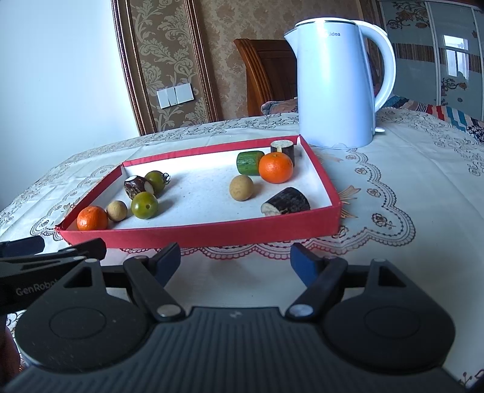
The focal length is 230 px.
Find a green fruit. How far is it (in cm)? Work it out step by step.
Pixel: (143, 203)
Edges: (144, 191), (144, 219)
Span in pixels = 219 - 191 = 28 px
Physical span ≈ 3.4 cm
Distance = focal length * physical span / span in pixels = 230 * 3.4 / 28 = 27.9 cm
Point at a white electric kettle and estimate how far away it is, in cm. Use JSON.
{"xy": [338, 104], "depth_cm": 33.6}
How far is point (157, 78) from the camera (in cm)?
93.1
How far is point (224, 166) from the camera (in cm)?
35.8
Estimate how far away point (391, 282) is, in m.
0.07
